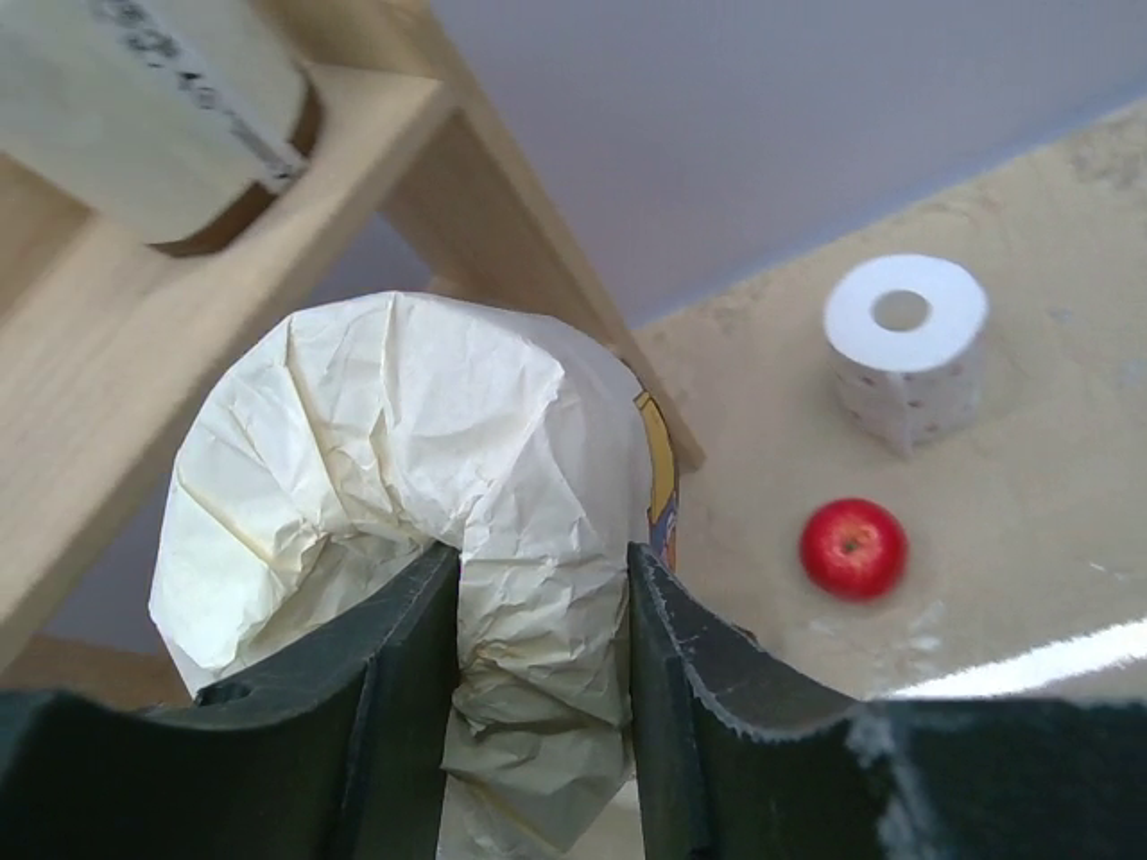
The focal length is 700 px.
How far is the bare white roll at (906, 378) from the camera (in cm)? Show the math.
Physical size ~ 15.6 cm
Opposite edges: (906, 255), (906, 452)
Size in pixels = 452 - 255 = 197 px
Distance from the camera = focal length * physical size / size in pixels = 700 * 15.6 / 197 = 55.4 cm
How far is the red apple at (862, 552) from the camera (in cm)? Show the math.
Physical size ~ 7.2 cm
Opposite edges: (803, 532), (903, 566)
Size in pixels = sqrt((903 - 803)**2 + (566 - 532)**2) = 106 px
Distance from the camera = focal length * physical size / size in pixels = 700 * 7.2 / 106 = 47.5 cm
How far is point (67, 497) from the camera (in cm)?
27.2
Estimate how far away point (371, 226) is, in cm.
60.5
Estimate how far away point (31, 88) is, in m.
0.240
